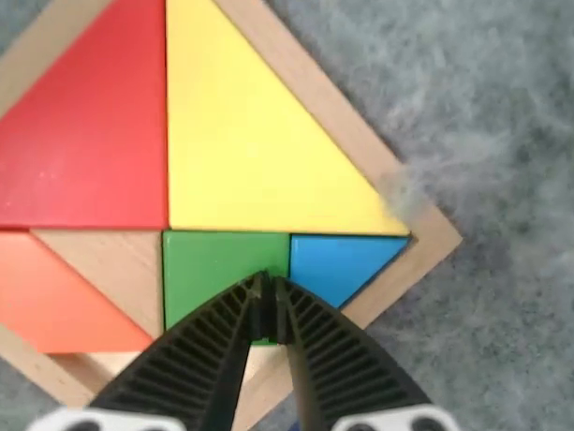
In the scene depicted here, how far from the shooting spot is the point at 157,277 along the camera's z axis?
0.12 m

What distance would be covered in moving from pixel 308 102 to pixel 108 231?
6.5 centimetres

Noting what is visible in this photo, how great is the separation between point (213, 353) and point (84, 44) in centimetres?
8.3

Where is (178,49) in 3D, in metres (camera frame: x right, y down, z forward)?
(-0.028, -0.043, 0.111)

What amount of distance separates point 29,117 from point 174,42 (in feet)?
0.14

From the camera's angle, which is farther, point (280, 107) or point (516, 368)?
point (516, 368)

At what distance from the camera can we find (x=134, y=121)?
0.369ft

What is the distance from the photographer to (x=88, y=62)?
0.11 metres

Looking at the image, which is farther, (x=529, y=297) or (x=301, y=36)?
(x=529, y=297)

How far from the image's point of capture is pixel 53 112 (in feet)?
0.36

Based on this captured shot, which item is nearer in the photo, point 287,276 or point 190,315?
point 190,315

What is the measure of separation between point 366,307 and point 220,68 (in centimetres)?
8.0

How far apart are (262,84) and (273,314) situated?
6.3 centimetres

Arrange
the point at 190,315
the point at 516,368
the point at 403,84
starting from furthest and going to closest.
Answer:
the point at 516,368 → the point at 403,84 → the point at 190,315

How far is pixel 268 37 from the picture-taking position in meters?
0.11

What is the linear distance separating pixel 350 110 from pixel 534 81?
0.06 metres

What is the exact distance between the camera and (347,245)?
0.12 metres

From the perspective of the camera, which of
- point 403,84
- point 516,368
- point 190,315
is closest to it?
point 190,315

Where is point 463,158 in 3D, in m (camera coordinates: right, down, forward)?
(0.053, -0.017, 0.129)

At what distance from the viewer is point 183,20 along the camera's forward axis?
10.9 cm

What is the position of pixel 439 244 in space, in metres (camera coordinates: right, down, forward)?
(0.045, 0.008, 0.126)

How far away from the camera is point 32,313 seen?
121 millimetres

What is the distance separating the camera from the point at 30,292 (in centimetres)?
12.0
